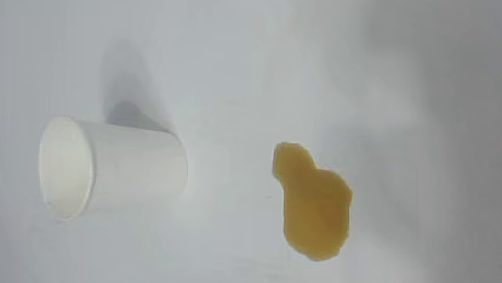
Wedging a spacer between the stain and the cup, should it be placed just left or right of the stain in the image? left
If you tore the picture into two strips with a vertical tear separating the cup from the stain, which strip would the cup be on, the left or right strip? left
